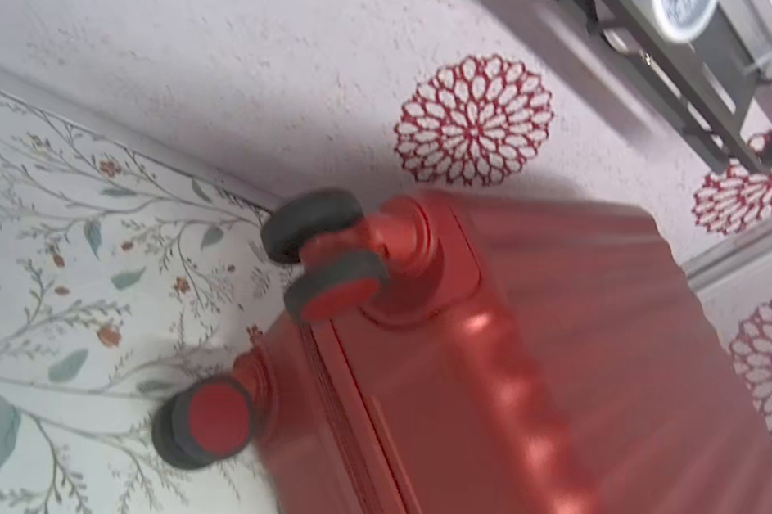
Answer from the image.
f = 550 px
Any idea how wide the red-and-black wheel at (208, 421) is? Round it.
About 5 cm across.
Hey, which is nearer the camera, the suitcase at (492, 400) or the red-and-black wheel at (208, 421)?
The suitcase is closer.
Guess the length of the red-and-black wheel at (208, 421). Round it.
Best guess, 7 cm.
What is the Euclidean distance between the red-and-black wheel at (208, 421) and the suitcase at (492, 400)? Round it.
roughly 19 cm
